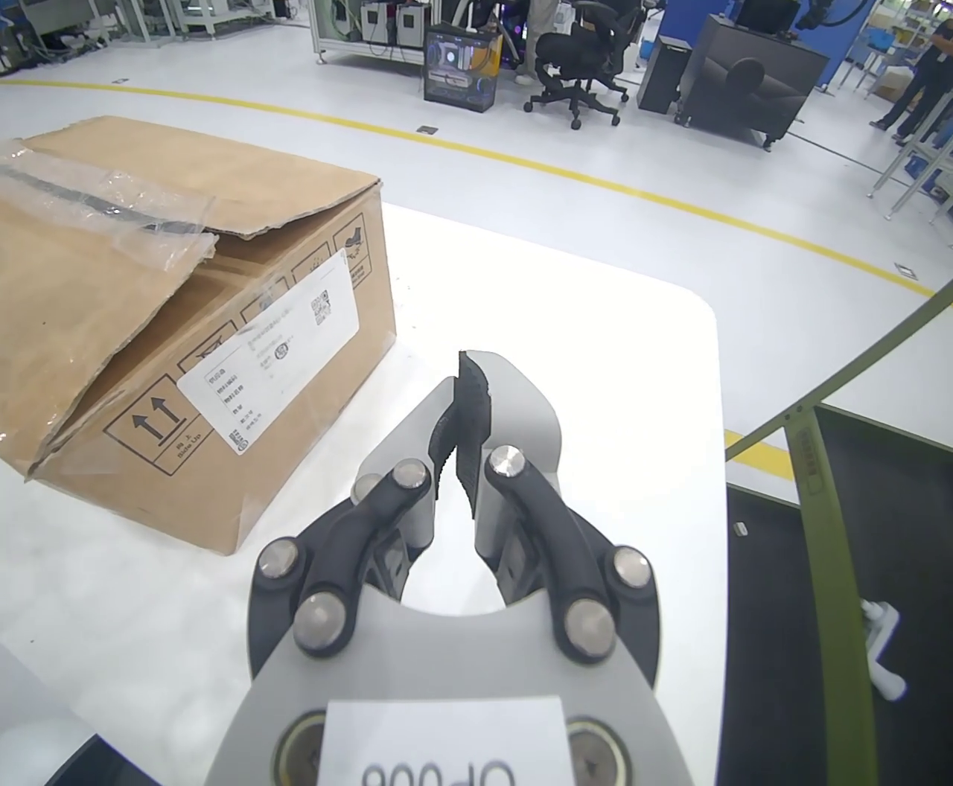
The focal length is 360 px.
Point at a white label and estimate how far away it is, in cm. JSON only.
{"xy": [246, 383], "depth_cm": 20.2}
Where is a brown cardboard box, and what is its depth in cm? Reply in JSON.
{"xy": [117, 293], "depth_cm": 15.0}
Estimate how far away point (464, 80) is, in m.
2.29
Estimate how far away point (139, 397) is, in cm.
14.6
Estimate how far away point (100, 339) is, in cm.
13.8
